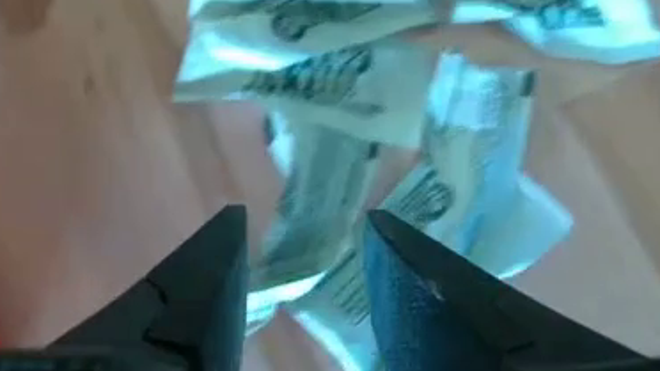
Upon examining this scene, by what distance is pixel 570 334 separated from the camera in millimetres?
67

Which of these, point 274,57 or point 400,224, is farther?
point 274,57

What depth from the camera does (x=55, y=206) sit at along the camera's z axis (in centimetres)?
13.2

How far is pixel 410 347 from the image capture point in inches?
3.53

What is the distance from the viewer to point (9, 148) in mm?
133

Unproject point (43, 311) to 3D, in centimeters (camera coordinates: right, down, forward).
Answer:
(-6.6, 2.9, 12.8)

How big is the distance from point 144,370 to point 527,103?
0.389ft

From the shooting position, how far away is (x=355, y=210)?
5.41 inches

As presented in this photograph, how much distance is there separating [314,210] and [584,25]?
0.084 metres

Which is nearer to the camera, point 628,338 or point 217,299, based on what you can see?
point 217,299

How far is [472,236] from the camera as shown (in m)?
0.135

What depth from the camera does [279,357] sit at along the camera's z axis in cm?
13.3

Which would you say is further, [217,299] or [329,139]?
[329,139]

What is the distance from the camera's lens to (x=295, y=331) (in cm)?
13.4

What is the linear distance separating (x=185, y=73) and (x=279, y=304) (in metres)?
0.059

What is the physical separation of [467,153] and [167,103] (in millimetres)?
73

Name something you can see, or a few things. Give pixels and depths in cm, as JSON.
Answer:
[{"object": "packet", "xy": [314, 199], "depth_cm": 13.5}]

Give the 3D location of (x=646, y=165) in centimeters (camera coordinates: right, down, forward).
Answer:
(7.8, -0.5, 15.2)
